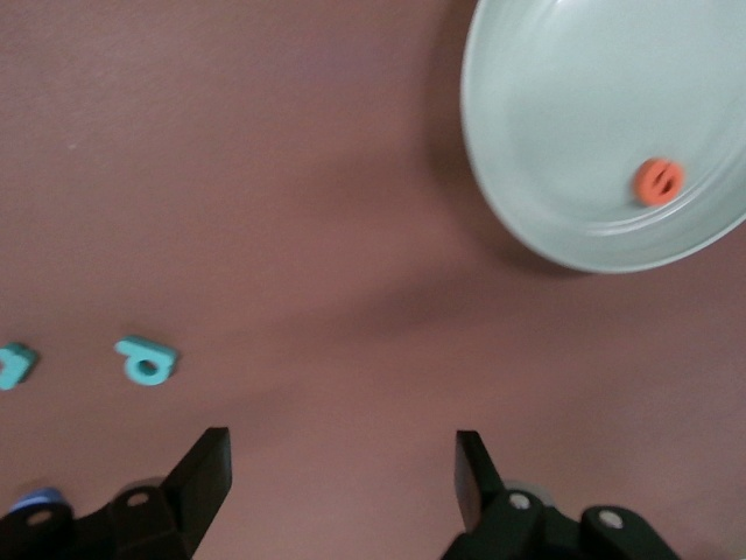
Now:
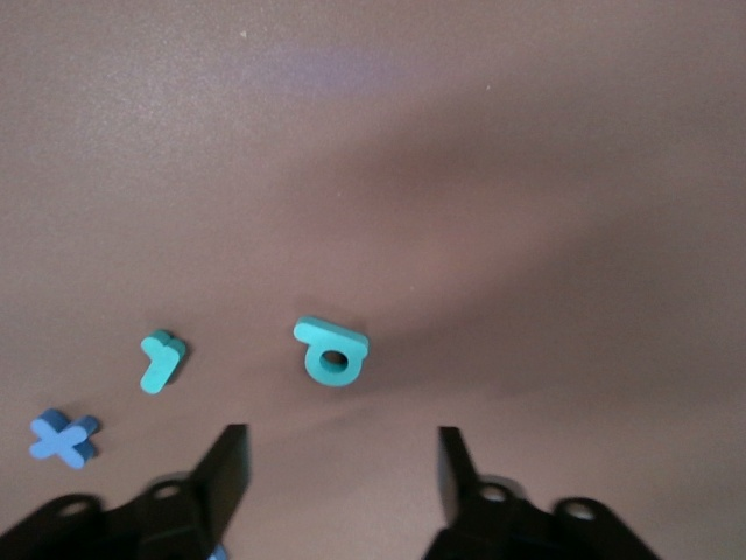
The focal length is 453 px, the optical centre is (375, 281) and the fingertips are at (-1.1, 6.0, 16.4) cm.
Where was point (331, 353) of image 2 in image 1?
[145, 362]
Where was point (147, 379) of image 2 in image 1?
[2, 378]
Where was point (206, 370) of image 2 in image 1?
[51, 373]
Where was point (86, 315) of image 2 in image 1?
out of view
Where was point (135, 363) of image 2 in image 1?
out of view
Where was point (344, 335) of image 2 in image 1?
[156, 349]
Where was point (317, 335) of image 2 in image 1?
[135, 349]
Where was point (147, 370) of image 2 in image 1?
[2, 372]
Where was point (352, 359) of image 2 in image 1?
[162, 367]
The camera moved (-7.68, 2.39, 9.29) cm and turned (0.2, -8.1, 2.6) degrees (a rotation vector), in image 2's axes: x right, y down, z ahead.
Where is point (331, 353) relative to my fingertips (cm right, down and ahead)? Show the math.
Same point in image 1: (145, 362)
Lens distortion: small
Without the rotation = (145, 362) rotated by (-0.2, 8.1, -2.6) degrees = (224, 367)
Parallax in x = 224 - 331 = -107 px
Pixels from centre = 224 - 375 = -151 px
Depth = (focal length * move right - pixels from centre * move ahead) / parallax = (453 * (-7.68) - (-151) * 9.29) / (-107) = (-3479.04 - (-1402.79)) / (-107) = -2076.25 / (-107) = 19.4 cm
Right of the camera = (x - centre x) * depth / focal length = (331 - 375) * 19.4 / 453 = -1.9 cm
Down from the camera = (y - centre y) * depth / focal length = (353 - 281) * 19.4 / 453 = 3.1 cm
From the fingertips = (right, down, depth) - fingertips = (-1.9, 3.1, 19.4) - (-1.1, 6.0, 16.4) = (-0.8, -2.9, 3.0) cm
Would the fingertips close on that exact spot? no
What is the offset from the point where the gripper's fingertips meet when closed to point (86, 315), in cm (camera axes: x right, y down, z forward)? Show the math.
Same point in image 1: out of view, so can't triangulate
Depth: about 18.8 cm
Right of the camera: about -12.2 cm
Down from the camera: about 1.4 cm
From the fingertips = (right, down, depth) - fingertips = (-12.2, 1.4, 18.8) - (-1.1, 6.0, 16.4) = (-11.1, -4.6, 2.4) cm
Would the fingertips close on that exact spot? no
